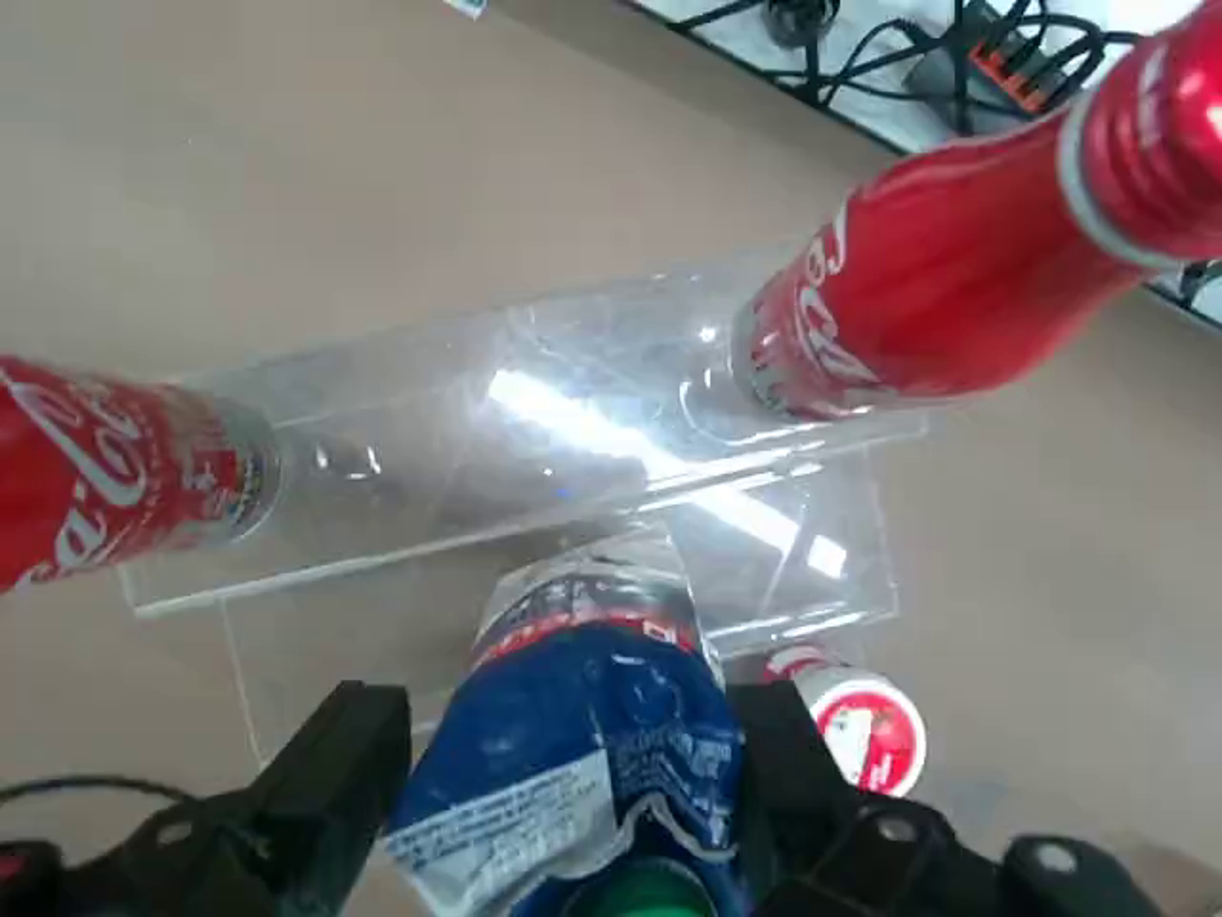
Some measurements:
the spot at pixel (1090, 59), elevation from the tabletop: 2.7 cm
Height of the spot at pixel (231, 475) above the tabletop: 18.4 cm
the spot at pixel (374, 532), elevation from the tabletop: 14.6 cm
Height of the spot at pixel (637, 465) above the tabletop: 14.6 cm
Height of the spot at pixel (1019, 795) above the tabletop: 0.0 cm
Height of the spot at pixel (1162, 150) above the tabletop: 32.5 cm
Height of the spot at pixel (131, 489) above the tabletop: 23.4 cm
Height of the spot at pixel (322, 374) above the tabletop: 14.8 cm
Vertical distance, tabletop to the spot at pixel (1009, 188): 29.8 cm
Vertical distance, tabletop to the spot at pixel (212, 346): 0.0 cm
